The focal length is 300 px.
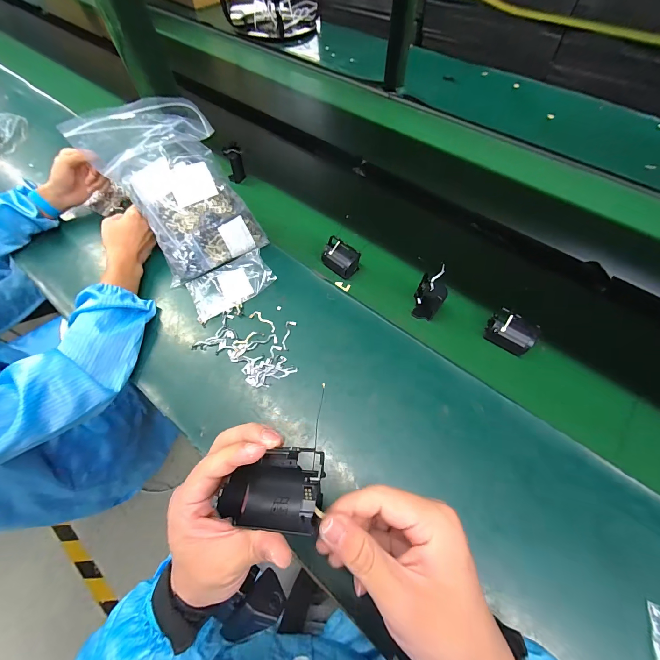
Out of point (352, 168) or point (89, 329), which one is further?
point (352, 168)

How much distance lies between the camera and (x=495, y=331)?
1.574ft

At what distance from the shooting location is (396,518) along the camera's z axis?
0.652 feet

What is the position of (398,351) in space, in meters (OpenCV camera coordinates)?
(0.111, 0.034, 0.490)

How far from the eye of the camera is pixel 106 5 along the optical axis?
1.163 feet

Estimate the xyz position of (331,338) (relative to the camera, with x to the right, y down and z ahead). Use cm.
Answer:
(0.3, 1.4, 51.2)

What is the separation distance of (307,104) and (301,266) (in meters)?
0.79

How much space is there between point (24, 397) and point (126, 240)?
288 mm

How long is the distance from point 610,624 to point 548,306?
46.7 centimetres

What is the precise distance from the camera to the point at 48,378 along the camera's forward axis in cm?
39.3

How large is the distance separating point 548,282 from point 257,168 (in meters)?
0.68

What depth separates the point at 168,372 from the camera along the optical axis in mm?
489

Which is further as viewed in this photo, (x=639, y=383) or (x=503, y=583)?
(x=639, y=383)

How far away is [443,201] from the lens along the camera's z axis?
2.041ft

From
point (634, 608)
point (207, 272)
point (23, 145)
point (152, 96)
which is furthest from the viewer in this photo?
point (23, 145)

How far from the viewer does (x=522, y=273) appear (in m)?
0.61

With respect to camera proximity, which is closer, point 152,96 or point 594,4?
point 152,96

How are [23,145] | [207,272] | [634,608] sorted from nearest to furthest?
[634,608]
[207,272]
[23,145]

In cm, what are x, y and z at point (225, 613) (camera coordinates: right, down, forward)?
(-8.5, 23.1, 24.8)

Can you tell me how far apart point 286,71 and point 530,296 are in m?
1.07

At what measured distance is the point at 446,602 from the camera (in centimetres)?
17.6

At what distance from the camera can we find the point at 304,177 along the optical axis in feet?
2.38

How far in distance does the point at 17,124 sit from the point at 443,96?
121.7 centimetres
